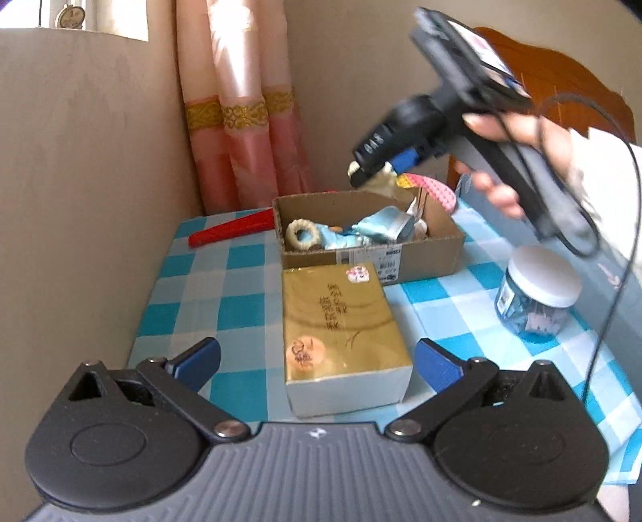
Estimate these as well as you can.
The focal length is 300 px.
Q1. In terms of width, is the box @ 346,354 smaller than 4.7 cm?
A1. No

Q2. Which way along the image's horizontal axis does the box @ 346,354 need to go to meet the white-lidded jar? Reply with left or right.
A2. Right

